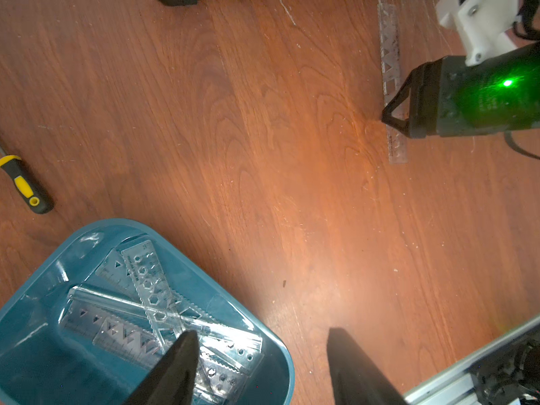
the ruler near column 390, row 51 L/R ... right
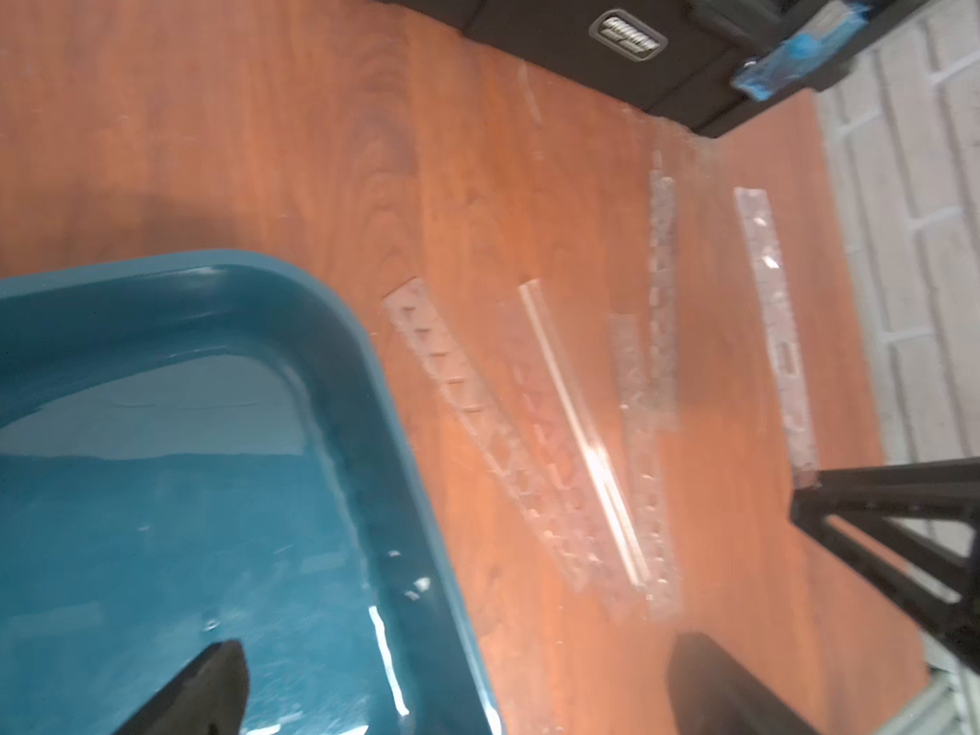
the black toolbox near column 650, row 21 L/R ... right
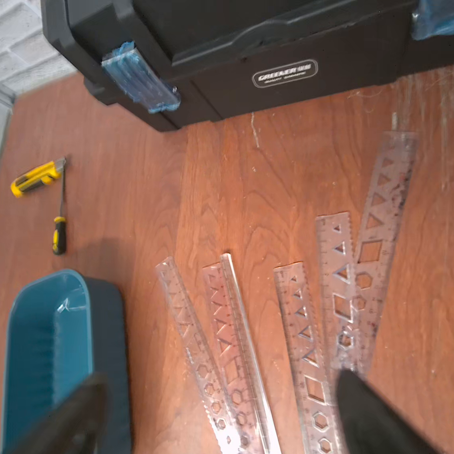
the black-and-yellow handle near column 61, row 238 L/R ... left
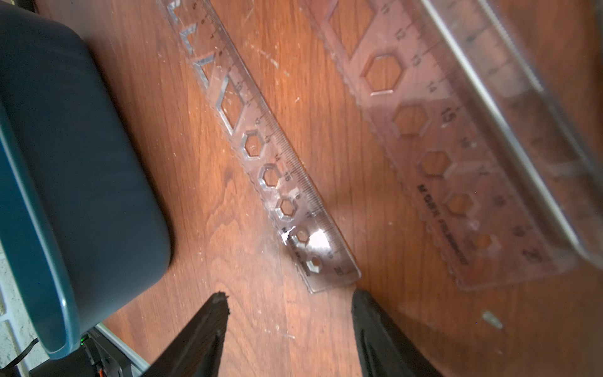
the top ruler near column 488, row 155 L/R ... right
